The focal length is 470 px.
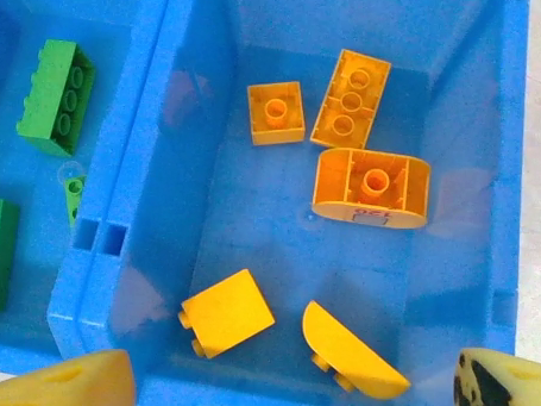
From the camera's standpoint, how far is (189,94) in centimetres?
21.7

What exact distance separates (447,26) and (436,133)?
0.059m

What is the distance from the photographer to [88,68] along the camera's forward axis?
0.305 metres

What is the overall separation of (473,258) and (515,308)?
28mm

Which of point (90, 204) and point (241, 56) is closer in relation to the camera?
point (90, 204)

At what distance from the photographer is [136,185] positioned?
178 mm

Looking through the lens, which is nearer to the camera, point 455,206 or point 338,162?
point 455,206

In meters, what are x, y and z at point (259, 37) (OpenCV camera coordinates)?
(-0.007, -0.106, 0.299)

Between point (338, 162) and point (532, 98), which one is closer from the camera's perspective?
point (338, 162)

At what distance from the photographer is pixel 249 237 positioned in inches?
11.15

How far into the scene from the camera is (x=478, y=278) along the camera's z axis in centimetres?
17.7

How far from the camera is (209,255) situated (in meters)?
0.281

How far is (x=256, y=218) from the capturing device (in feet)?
0.938

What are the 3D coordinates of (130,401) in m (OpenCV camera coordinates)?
(-0.028, 0.040, 0.094)

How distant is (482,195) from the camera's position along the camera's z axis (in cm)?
18.8

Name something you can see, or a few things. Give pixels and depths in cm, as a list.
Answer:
- legos (372, 187): 25.5 cm
- containers (511, 149): 17.7 cm

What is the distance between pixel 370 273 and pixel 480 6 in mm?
153

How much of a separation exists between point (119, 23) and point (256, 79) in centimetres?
9.8
